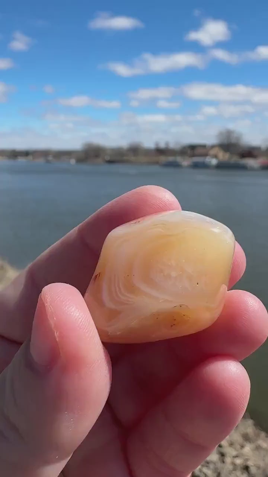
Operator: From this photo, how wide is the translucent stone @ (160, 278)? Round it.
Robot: 3 cm
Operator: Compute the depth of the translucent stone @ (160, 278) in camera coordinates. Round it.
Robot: 15 cm
